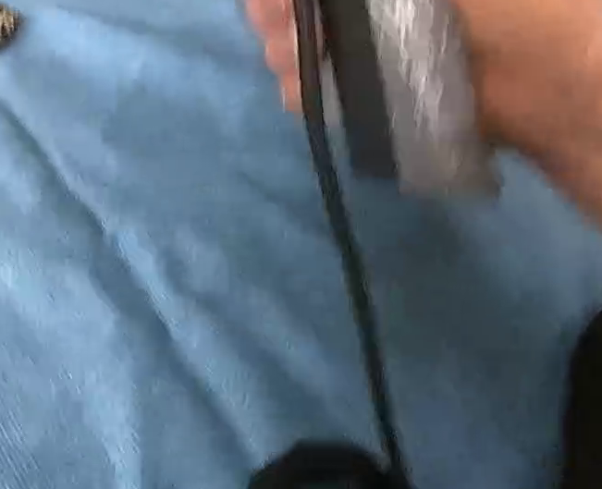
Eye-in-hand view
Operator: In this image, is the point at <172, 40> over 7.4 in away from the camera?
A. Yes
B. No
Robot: A.
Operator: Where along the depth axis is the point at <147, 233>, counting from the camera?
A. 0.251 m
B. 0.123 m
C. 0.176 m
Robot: C.
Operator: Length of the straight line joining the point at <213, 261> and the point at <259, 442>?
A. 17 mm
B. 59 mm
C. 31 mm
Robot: B.
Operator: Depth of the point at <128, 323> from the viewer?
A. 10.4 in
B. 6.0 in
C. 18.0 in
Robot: B.
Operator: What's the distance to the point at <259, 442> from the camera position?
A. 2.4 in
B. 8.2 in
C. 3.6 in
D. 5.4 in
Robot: D.
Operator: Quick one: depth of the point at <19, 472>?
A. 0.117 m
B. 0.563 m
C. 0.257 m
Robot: A.
